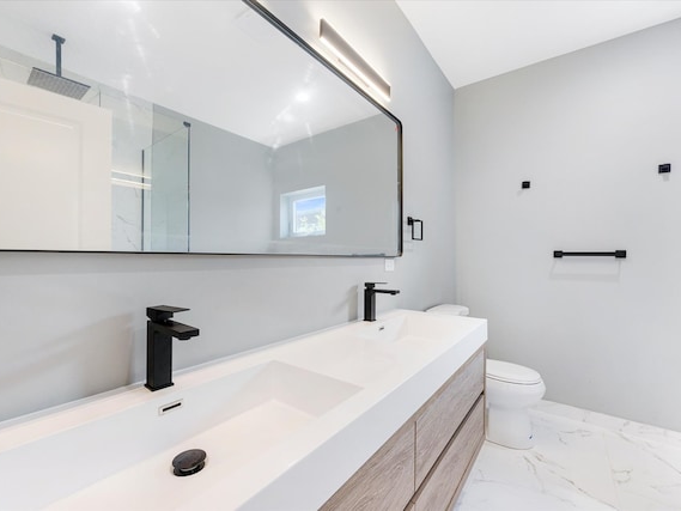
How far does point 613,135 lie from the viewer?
7.12ft

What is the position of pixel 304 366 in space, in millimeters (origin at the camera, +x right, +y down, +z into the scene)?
(-104, 317, 875)

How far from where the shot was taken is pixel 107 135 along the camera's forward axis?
2.12 ft

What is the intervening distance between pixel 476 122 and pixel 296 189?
2.18 metres

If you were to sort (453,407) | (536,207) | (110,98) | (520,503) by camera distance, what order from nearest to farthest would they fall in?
(110,98) → (453,407) → (520,503) → (536,207)

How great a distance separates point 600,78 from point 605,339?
1.79 metres

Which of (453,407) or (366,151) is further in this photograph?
(366,151)

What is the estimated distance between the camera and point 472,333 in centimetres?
134

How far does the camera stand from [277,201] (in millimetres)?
1084

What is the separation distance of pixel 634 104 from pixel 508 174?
31.4 inches

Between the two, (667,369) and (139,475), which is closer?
(139,475)

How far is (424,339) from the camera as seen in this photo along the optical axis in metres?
1.57

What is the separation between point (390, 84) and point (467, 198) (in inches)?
50.9

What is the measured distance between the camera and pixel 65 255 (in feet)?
1.95

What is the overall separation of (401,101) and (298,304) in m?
1.49

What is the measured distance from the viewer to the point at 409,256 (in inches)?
78.9

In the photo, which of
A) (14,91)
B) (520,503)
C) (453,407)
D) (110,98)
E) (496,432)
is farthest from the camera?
(496,432)

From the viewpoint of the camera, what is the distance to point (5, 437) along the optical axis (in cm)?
48

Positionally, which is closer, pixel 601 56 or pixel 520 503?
pixel 520 503

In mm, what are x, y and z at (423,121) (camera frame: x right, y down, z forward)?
(580, -951, 2221)

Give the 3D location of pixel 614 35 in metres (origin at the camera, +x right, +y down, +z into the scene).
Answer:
(1.81, -1.46, 2.14)

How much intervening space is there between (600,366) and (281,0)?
9.17ft

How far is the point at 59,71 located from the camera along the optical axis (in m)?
0.59
